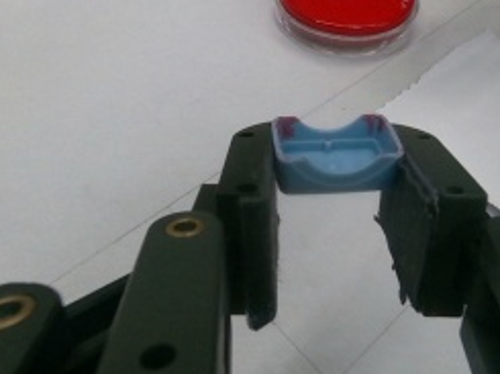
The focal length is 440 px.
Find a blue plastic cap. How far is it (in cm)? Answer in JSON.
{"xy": [331, 160], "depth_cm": 8.3}
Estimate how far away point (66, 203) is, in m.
0.175
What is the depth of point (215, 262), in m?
0.069
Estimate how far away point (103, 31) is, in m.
0.236
